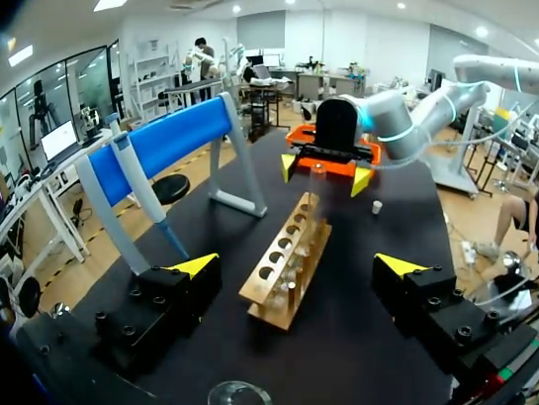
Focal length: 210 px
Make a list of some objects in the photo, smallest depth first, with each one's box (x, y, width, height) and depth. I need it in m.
blue and gray stand: [76, 92, 191, 183], 0.188 m
wooden test tube rack: [239, 193, 92, 138], 0.340 m
orange plastic tray: [286, 125, 96, 52], 0.711 m
black round stool: [152, 174, 38, 31], 1.182 m
laptop: [253, 64, 18, 15], 2.456 m

